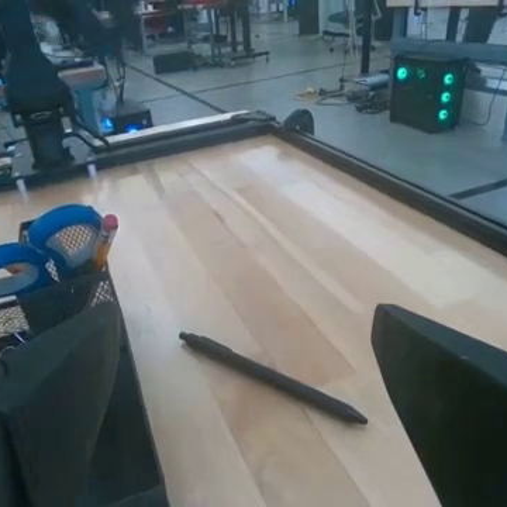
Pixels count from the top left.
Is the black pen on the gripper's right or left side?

right

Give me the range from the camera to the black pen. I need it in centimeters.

30.5

